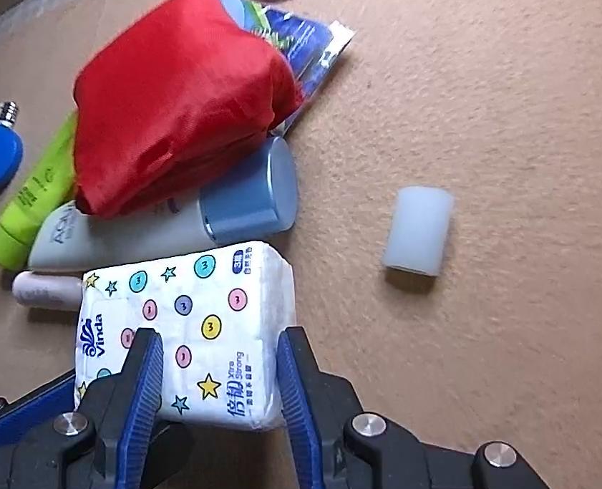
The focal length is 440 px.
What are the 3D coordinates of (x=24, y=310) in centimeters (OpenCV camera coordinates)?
(-16.0, 4.1, 22.1)

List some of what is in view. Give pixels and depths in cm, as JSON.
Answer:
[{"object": "white cylinder", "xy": [420, 235], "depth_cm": 15.0}, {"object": "blue packet", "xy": [309, 39], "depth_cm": 18.9}]

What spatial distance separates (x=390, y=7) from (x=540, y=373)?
0.554 feet

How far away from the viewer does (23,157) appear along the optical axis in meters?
0.258

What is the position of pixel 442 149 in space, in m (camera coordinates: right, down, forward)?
(0.057, -0.036, 0.165)

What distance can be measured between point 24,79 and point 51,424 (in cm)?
32.3

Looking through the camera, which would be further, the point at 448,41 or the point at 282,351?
the point at 448,41

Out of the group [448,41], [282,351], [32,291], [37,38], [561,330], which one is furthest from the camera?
[37,38]

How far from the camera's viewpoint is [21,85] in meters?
0.286

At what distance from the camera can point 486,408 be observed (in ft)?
0.451

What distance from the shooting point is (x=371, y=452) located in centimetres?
7.6

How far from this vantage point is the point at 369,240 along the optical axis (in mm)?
167

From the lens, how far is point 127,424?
7.7cm

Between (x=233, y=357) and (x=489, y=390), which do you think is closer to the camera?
(x=233, y=357)

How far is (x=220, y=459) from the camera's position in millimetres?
163

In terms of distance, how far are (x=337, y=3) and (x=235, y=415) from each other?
0.628 ft

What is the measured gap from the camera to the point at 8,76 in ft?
0.982

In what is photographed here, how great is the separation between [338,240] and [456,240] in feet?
0.149
